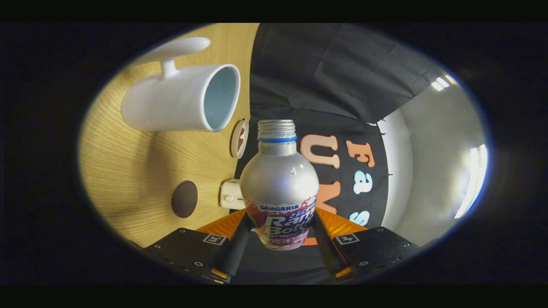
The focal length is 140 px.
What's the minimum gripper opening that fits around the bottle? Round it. 2 inches
